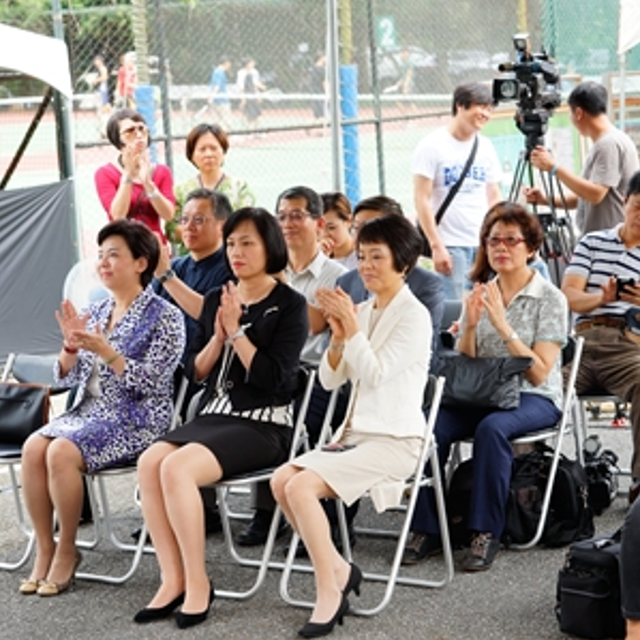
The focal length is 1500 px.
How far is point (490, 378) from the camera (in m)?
6.012
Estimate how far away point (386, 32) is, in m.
17.391
